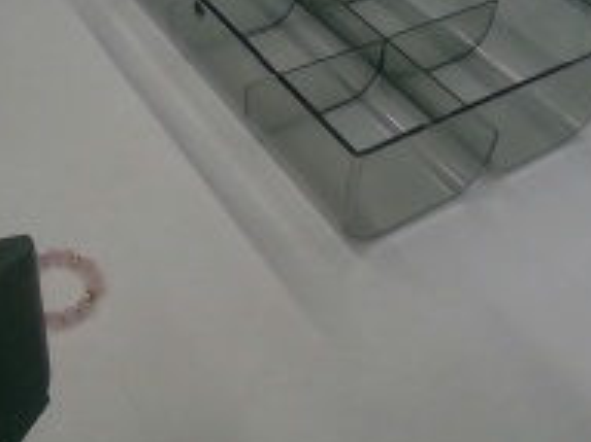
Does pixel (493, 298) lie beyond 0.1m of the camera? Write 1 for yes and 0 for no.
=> 1
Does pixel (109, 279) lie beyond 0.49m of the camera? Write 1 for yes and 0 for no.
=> 0
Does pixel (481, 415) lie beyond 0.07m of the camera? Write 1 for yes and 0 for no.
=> 1
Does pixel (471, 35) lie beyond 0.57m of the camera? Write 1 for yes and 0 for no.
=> 0
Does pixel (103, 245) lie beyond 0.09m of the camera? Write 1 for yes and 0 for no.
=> 1
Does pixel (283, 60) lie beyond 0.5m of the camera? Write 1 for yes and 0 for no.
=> 0
